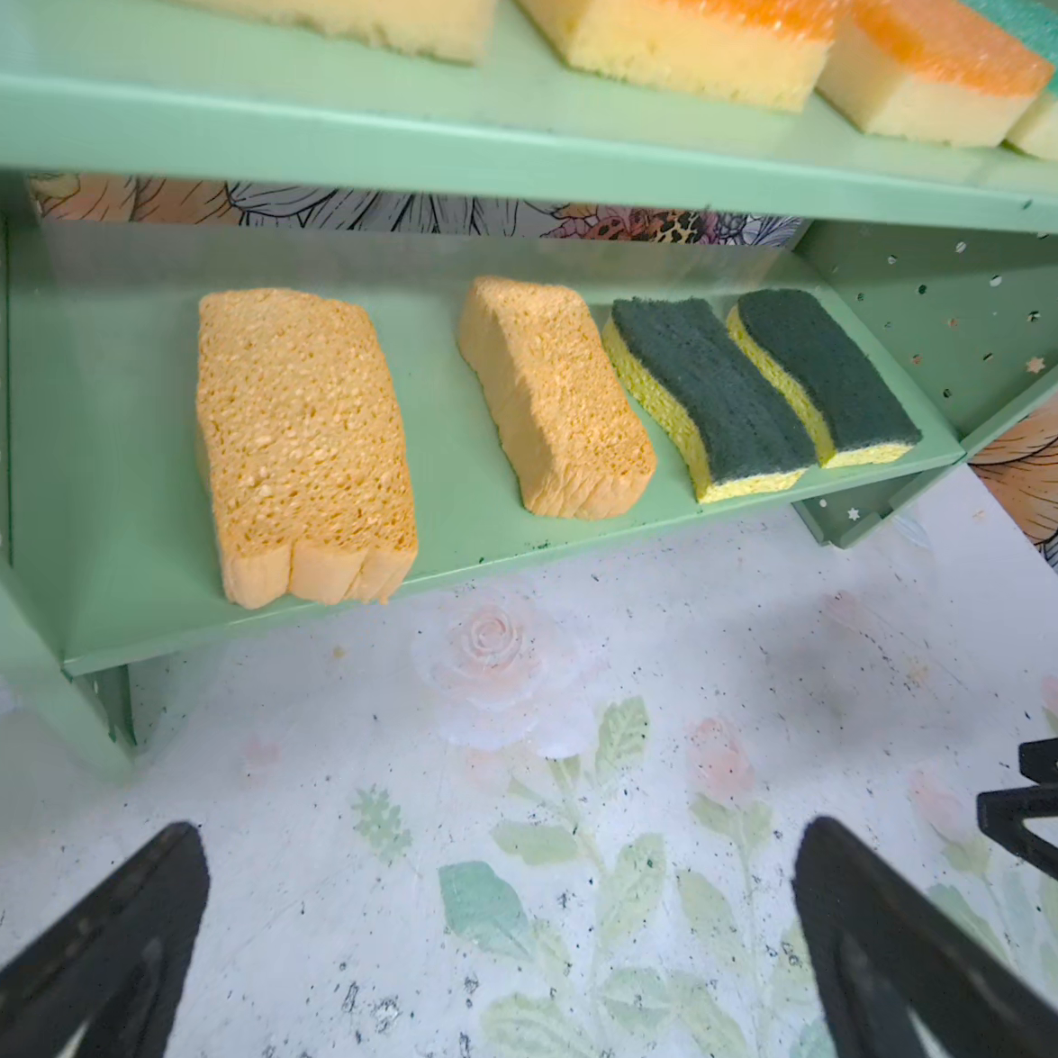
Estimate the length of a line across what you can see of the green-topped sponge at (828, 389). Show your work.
Actual size ~ 11.6 cm
Endpoints: (760, 292), (881, 463)
Apparent size = sqrt((881 - 760)**2 + (463 - 292)**2) = 209 px
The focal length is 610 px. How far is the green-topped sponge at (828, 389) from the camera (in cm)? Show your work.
Depth = focal length * actual size / apparent size = 610 * 11.6 / 209 = 33.9 cm
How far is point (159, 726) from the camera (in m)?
0.29
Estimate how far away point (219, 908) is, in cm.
25.6
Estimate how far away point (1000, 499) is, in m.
0.67
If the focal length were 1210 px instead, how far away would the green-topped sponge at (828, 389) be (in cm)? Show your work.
Depth = focal length * actual size / apparent size = 1210 * 11.6 / 209 = 67.2 cm
